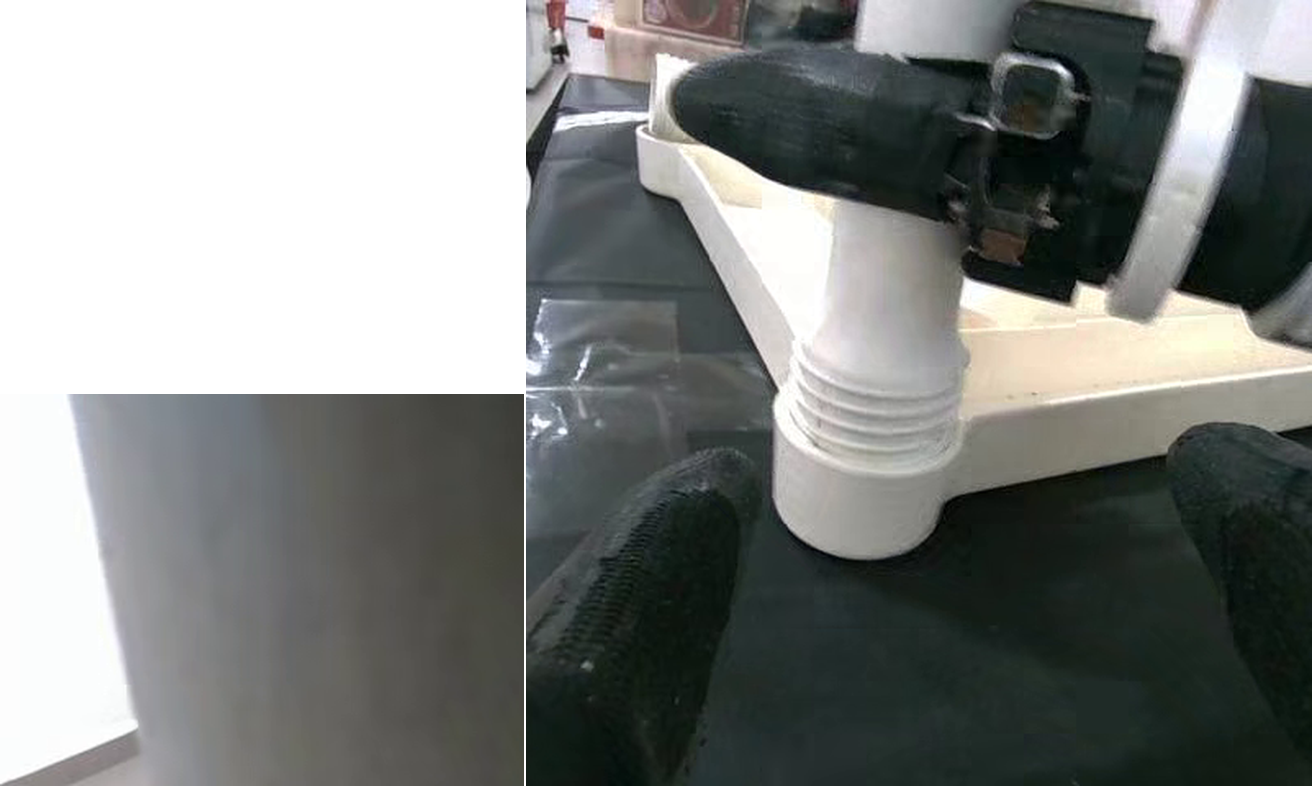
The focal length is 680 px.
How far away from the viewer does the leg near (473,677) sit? around 0.047 m
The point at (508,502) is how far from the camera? around 0.042 m
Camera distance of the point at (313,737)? around 0.052 m
